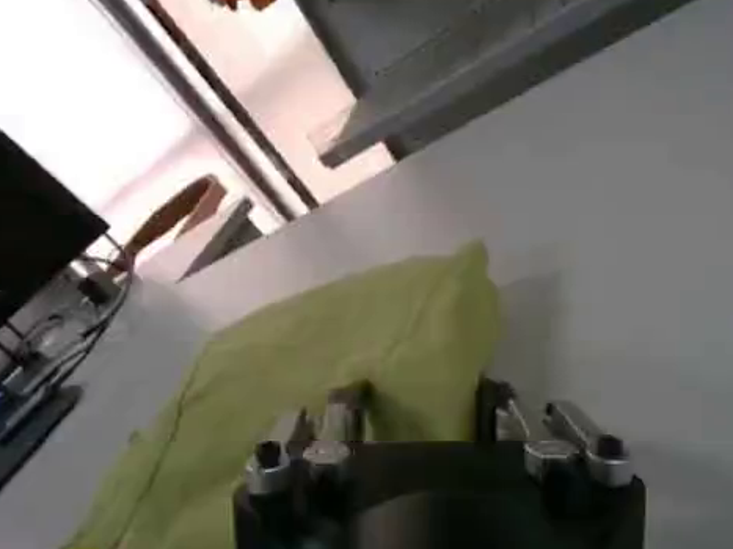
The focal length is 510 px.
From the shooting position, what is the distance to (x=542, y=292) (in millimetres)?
248

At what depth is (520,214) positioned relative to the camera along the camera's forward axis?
315 mm

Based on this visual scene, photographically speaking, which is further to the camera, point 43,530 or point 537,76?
point 537,76

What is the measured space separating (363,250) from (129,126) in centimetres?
188.6

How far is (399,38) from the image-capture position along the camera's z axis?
1.258 meters

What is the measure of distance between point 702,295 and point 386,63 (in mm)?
1247

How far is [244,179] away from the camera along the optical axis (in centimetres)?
198.7

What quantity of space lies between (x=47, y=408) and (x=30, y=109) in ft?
6.120

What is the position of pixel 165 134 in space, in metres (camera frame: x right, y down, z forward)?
(-0.751, -0.527, 1.996)

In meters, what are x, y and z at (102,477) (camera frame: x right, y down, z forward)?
(-0.203, 0.157, 0.406)

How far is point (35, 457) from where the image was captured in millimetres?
542

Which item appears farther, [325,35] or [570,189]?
[325,35]

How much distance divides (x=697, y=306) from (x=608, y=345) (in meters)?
0.036

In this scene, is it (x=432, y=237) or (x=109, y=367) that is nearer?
(x=432, y=237)

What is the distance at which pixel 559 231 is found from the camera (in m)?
0.277

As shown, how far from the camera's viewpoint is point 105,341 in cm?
75.0

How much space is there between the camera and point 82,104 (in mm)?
1958
